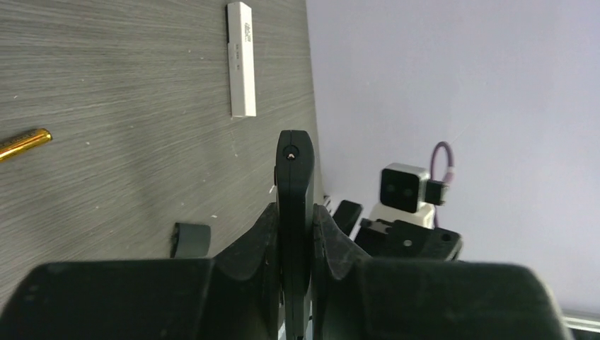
Operator: am i right that pixel x=264, y=120 is further from camera than pixel x=250, y=93
[a] No [b] Yes
Robot: b
Operator: So how far away from us is pixel x=204, y=172 in this picture?
[a] 38 cm [b] 68 cm [c] 21 cm
Robot: a
Operator: Would you say pixel x=323, y=251 lies more than 10 cm from where the camera is?
[a] Yes [b] No
Robot: b
Operator: Looking at this photo, what's the depth of pixel x=274, y=133?
[a] 16 cm [b] 8 cm [c] 56 cm [d] 30 cm
Robot: c
Operator: Compute the depth of pixel x=226, y=161 in camera coordinates.
[a] 87 cm [b] 20 cm [c] 10 cm [d] 42 cm
Robot: d
Operator: Checking: how far is pixel x=264, y=120 from pixel x=414, y=182?
[a] 15 cm [b] 31 cm [c] 60 cm
Robot: b
Operator: Estimate how far pixel x=204, y=172 lies from pixel x=274, y=133 in the physical scene.
[a] 21 cm [b] 8 cm [c] 32 cm [d] 13 cm
Robot: a
